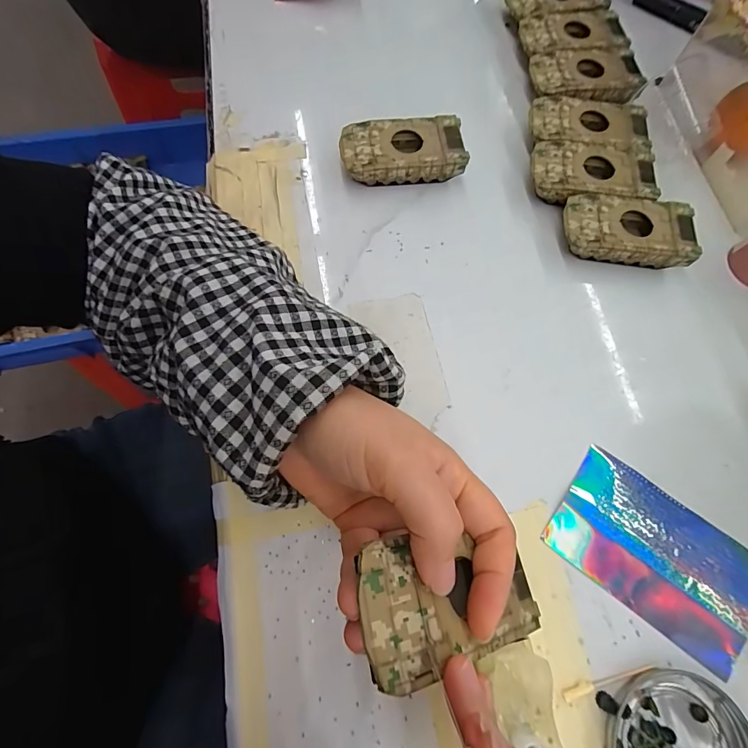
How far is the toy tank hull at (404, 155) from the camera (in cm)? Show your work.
Opposite edges: (341, 160), (467, 151)
Actual span: about 10.3 cm
Apparent span = sqrt((467 - 341)^2 + (160 - 151)^2) = 126 px
Focal length: about 400 px
Depth = focal length * actual span / apparent span = 400 * 10.3 / 126 = 32.7 cm
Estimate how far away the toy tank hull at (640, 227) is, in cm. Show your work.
Opposite edges: (562, 225), (697, 238)
Actual span: about 10.5 cm
Apparent span = sqrt((697 - 562)^2 + (238 - 225)^2) = 136 px
Depth = focal length * actual span / apparent span = 400 * 10.5 / 136 = 30.9 cm
